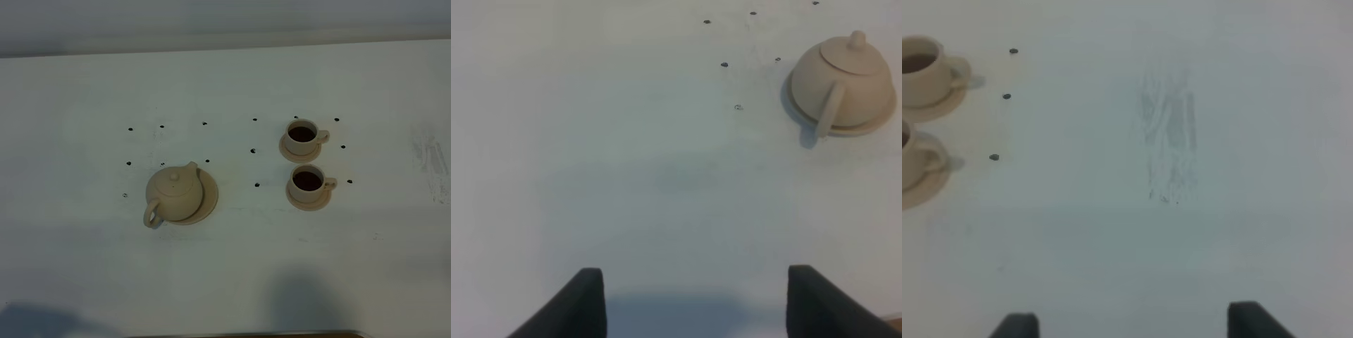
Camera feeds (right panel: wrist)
> How far back from the lens is point (1250, 91) (inches)?
Roughly 20.7 inches.
> How far apart, point to point, are the grey scuff @ (1172, 141) and point (1092, 13) (inches)?
Roughly 7.8 inches.
> distance from point (1049, 236) to point (960, 205) (inches)?
Roughly 3.1 inches.
> camera to the grey scuff @ (1172, 141) distance pls
(in inches)
Roughly 19.2 inches.
> Could you tell me how far apart point (1250, 91) and point (1257, 71) really are (inches)?
Roughly 1.1 inches.
> What distance separates point (1049, 236) from the camera (inches)?
Roughly 16.9 inches.
